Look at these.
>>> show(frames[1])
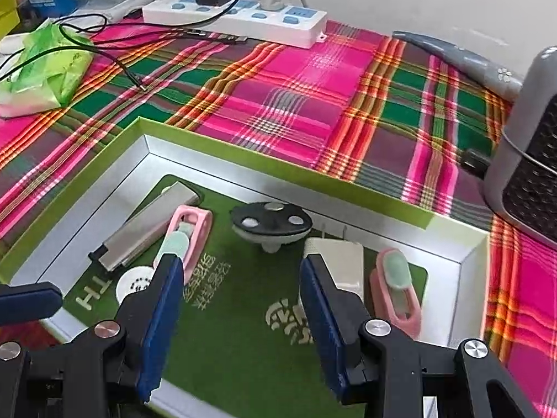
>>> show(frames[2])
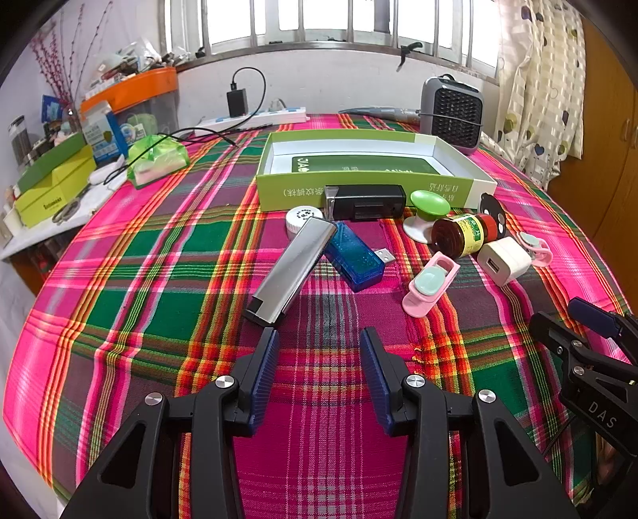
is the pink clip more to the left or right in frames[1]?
left

